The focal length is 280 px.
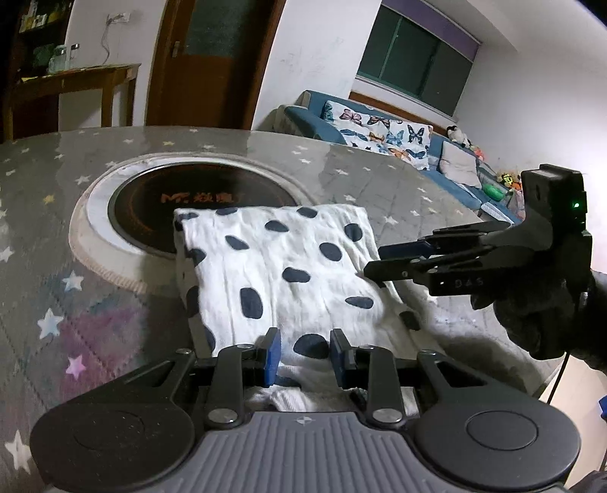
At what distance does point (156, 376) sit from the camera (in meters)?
0.079

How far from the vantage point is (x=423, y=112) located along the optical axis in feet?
9.279

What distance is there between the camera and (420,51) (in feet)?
8.169

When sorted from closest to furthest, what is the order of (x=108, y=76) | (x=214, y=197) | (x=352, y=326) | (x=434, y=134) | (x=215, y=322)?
(x=215, y=322), (x=352, y=326), (x=214, y=197), (x=108, y=76), (x=434, y=134)

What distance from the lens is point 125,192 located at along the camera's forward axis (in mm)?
284

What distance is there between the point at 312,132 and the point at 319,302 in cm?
149.5

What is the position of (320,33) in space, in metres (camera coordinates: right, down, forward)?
(0.112, -1.854, 1.670)

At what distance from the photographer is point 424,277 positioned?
193mm

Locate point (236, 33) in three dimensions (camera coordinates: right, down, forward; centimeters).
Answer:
(-56.4, -190.6, 166.3)

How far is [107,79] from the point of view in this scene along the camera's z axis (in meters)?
0.896

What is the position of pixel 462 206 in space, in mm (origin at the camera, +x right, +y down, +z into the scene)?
(386, -151, 615)

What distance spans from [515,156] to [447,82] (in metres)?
1.345

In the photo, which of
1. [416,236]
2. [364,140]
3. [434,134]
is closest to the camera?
[416,236]

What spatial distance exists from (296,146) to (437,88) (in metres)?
3.559

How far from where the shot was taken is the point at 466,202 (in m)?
2.237

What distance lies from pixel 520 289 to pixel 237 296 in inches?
8.23

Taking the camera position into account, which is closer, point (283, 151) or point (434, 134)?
point (283, 151)

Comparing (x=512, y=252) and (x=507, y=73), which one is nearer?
(x=512, y=252)

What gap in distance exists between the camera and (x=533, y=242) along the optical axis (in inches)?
6.40

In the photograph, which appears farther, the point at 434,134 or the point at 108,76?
the point at 434,134

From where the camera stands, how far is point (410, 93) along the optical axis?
9.470ft

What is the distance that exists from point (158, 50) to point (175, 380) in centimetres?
231.5

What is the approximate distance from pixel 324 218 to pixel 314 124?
147.2 cm
